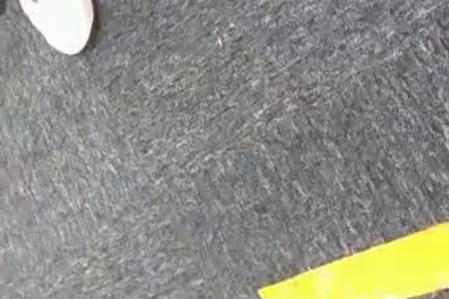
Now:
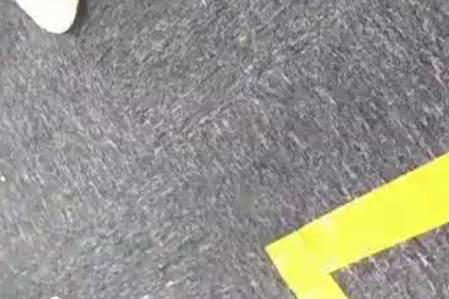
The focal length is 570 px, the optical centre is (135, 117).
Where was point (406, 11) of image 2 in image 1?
[422, 77]
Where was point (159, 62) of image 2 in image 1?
[169, 95]
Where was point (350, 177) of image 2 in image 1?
[351, 232]
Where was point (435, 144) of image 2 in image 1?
[438, 211]
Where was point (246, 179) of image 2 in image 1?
[245, 221]
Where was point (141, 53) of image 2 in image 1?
[151, 84]
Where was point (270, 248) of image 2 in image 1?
[263, 291]
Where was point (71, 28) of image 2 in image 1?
[83, 50]
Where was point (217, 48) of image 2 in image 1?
[229, 89]
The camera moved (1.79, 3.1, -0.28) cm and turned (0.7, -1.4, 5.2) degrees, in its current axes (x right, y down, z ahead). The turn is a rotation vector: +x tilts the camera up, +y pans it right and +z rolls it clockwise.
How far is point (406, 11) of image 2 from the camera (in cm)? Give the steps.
In image 1: (422, 77)
Lens distortion: small
Without the rotation = (422, 77) rotated by (-0.7, 1.4, -5.2) degrees = (435, 57)
Parallax in y = 57 - 11 = 46 px
Pixels from centre = 57 - 117 = -60 px
Depth = (focal length · move down - pixels from centre · move ahead) / parallax = (570 · 3.1 - (-60) · (-0.28)) / 46 = (1767 - 16.8) / 46 = 1750.2 / 46 = 38.0 cm
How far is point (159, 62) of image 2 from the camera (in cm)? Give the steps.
In image 1: (169, 95)
Lens distortion: small
Without the rotation = (169, 95) rotated by (-0.7, 1.4, -5.2) degrees = (181, 98)
Parallax in y = 98 - 62 = 36 px
Pixels from centre = 98 - 117 = -19 px
Depth = (focal length · move down - pixels from centre · move ahead) / parallax = (570 · 3.1 - (-19) · (-0.28)) / 36 = (1767 - 5.32) / 36 = 1761.68 / 36 = 48.9 cm
